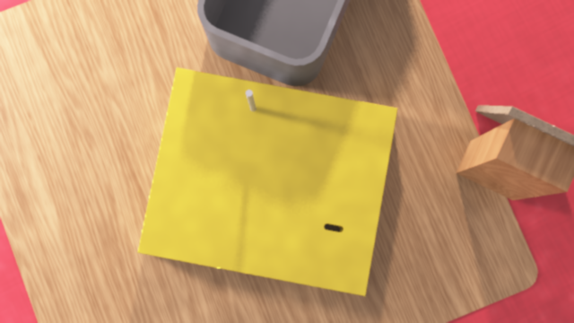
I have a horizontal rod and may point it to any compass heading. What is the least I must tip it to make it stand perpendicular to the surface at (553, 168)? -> 90 deg
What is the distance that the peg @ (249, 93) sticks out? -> 6.1 cm
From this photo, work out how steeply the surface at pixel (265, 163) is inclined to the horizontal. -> 0 deg
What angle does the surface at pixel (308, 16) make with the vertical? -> 90 deg
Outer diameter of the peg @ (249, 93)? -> 0.5 cm
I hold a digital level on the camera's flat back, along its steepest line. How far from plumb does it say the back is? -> 84 deg
